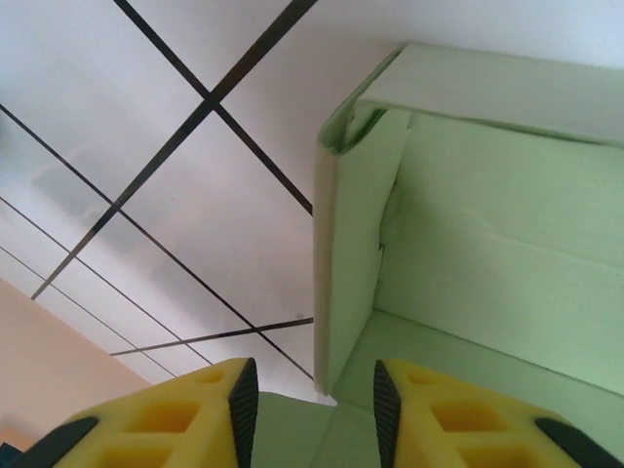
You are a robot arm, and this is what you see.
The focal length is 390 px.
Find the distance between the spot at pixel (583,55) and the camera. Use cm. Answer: Roughly 7.3cm from the viewpoint.
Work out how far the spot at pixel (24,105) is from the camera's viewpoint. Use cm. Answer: 15.9cm.
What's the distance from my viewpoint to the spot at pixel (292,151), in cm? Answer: Around 11.9cm.
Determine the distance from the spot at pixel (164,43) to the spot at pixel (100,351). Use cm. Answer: Estimated: 42.9cm.
